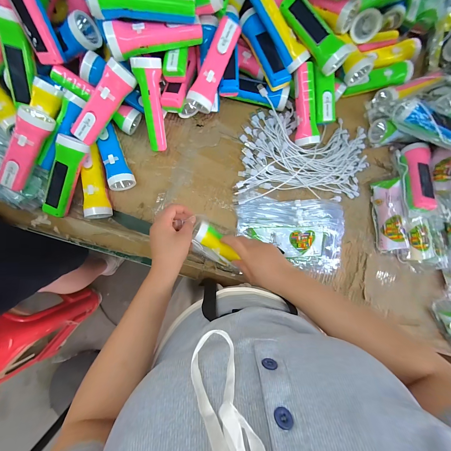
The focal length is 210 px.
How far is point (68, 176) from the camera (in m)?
0.405
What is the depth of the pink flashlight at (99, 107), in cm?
40.2
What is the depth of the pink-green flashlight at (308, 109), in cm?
46.4
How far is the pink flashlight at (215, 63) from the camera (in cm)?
41.8
